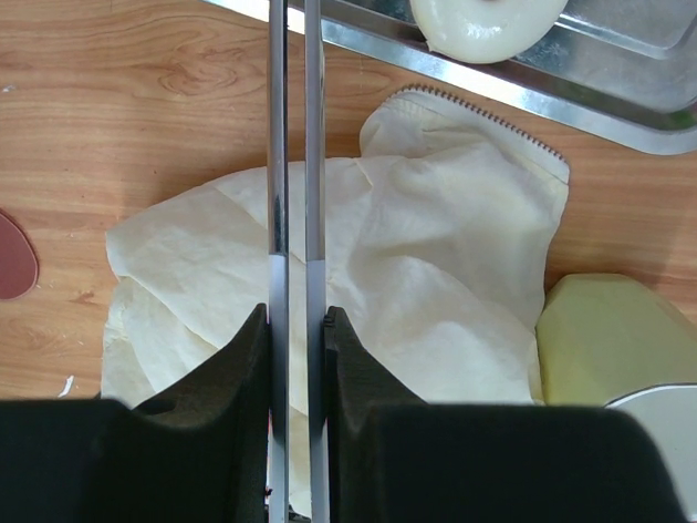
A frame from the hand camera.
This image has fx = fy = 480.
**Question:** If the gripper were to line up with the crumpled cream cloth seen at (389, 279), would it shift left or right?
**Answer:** Hmm, right.

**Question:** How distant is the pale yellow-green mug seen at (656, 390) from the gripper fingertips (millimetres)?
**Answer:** 145 millimetres from the fingertips.

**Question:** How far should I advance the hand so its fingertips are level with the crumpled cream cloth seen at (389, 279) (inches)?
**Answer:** Still 2.3 inches.

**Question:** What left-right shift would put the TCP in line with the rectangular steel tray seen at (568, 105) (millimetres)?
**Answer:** Approximately 129 millimetres to the right.

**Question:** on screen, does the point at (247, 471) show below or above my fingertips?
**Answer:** In the 2D image, the point at (247, 471) is below the fingertips.

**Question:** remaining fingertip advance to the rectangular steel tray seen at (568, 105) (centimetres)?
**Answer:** 12.9 centimetres along the approach axis.

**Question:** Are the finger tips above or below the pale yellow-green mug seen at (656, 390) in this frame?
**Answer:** In the frame, the finger tips are above the pale yellow-green mug seen at (656, 390).

